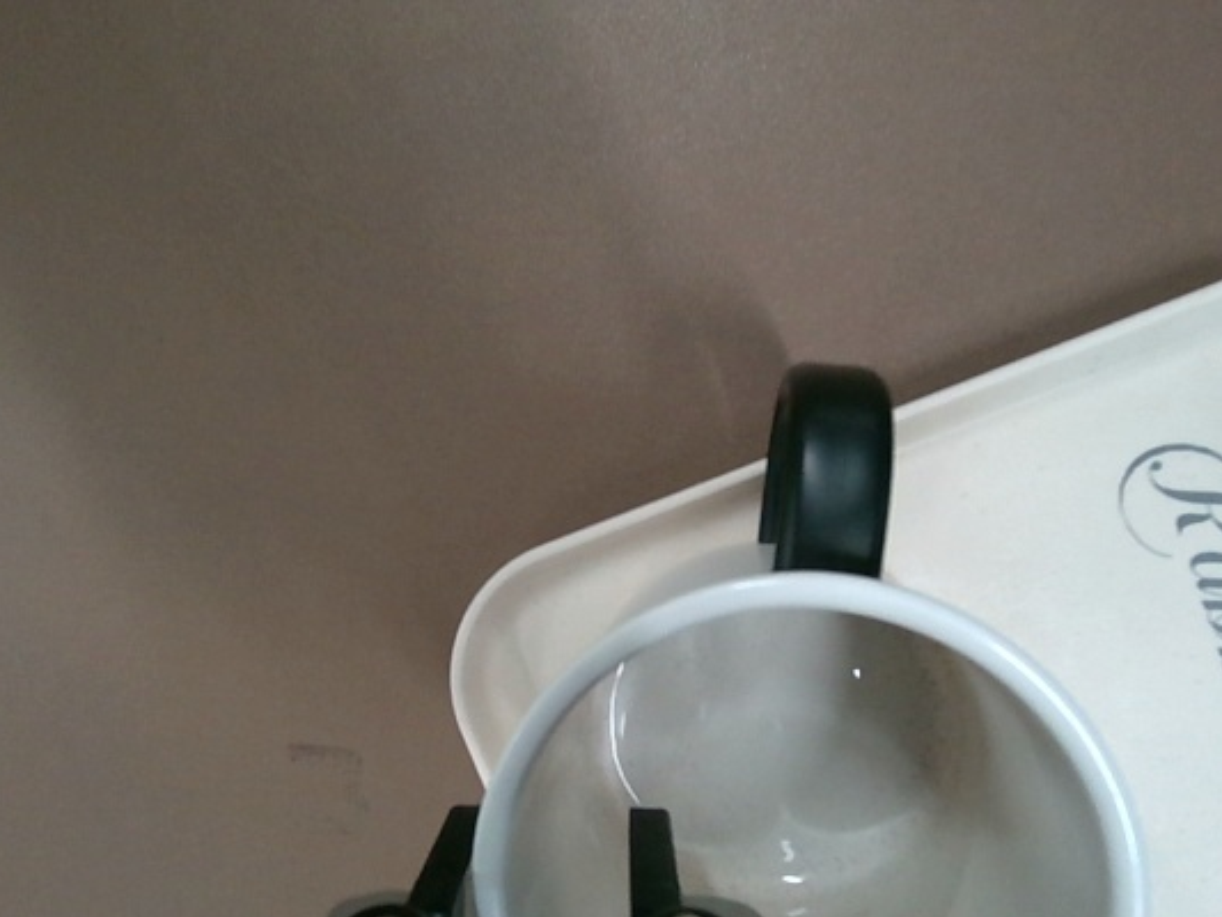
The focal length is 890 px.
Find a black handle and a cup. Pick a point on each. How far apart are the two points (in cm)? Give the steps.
Black handle: at (828, 459), depth ≈ 12.8 cm
Cup: at (860, 762), depth ≈ 19.8 cm
Gap in the image plane ≈ 6.5 cm
Depth gap = 19.8 - 12.8 = 7.0 cm
Straight-line distance = sqrt(gap in the image plane^2 + depth gap^2) = sqrt(6.5^2 + 7.0^2) = 9.6 cm
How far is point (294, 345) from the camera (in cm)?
21.4
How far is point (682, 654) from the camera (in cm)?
20.2
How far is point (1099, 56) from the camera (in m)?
0.185
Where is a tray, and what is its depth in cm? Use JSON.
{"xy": [1115, 498], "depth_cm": 19.4}
